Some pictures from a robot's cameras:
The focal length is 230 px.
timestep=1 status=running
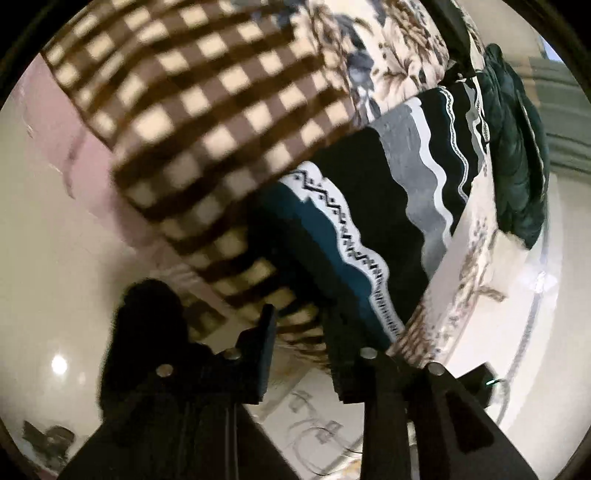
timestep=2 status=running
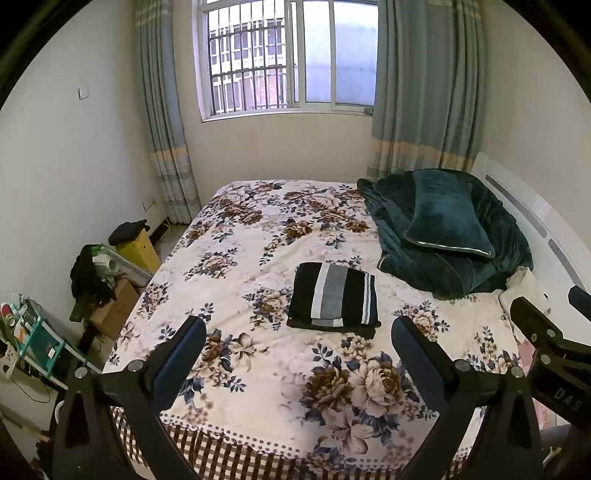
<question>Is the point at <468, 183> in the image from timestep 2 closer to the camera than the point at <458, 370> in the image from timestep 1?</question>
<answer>no</answer>
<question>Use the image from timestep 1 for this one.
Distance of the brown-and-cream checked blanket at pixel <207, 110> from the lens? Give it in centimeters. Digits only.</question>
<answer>9.4</answer>
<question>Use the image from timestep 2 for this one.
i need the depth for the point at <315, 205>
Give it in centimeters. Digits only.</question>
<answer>128.6</answer>
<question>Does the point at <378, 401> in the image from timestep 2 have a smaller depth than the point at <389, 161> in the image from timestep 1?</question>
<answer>no</answer>
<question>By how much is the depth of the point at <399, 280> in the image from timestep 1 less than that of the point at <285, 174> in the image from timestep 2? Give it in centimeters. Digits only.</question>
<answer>157.1</answer>
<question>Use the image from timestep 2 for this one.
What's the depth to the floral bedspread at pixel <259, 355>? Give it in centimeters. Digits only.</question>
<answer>61.0</answer>
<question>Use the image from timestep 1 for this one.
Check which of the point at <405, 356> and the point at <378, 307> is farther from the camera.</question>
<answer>point at <405, 356></answer>
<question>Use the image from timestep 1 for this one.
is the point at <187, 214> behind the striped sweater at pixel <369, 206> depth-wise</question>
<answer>no</answer>
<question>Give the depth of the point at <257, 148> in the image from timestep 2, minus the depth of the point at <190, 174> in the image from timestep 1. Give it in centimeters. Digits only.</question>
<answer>157.3</answer>
